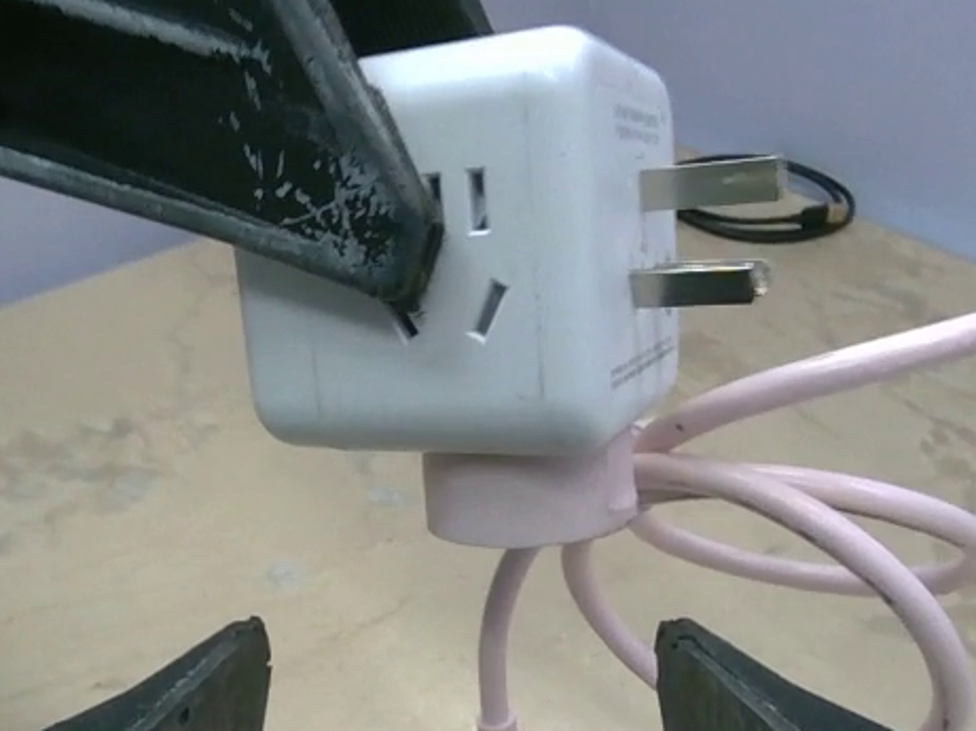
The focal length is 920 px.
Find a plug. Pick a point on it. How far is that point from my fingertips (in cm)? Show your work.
Where the fingertips would meet: at (462, 629), depth: about 14.8 cm
Plug: at (504, 380), depth: about 12.6 cm
Ahead = object depth - fingertip depth = 12.6 - 14.8 = -2.2 cm
Right of the fingertips: about 0.6 cm
Down from the fingertips: about -3.8 cm
Distance = sqrt(ahead^2 + right^2 + down^2) = sqrt((-2.2)^2 + 0.6^2 + (-3.8)^2) = 4.4 cm
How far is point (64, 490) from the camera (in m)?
0.477
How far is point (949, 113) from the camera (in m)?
0.649
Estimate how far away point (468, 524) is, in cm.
14.7
